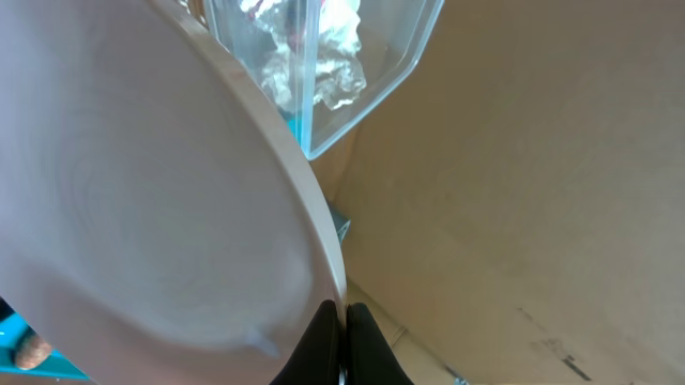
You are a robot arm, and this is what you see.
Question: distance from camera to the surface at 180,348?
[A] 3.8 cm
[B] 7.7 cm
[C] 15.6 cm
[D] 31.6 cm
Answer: [C]

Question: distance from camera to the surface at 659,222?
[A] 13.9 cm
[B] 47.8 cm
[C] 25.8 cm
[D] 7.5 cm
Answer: [B]

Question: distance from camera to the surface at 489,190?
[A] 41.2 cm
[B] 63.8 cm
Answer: [B]

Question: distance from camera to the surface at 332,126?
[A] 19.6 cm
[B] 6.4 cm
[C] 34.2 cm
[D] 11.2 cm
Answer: [C]

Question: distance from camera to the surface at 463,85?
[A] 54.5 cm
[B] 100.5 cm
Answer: [A]

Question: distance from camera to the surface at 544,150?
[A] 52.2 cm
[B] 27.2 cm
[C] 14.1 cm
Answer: [A]

